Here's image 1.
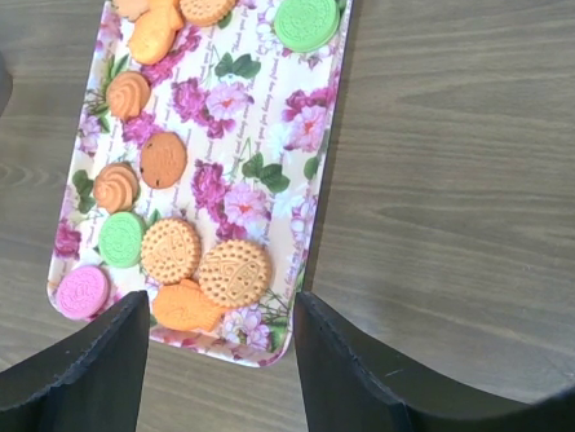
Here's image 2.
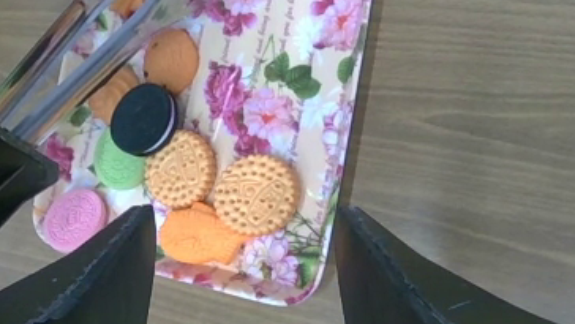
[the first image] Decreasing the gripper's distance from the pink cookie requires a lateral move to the left.
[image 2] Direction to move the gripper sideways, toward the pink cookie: left.
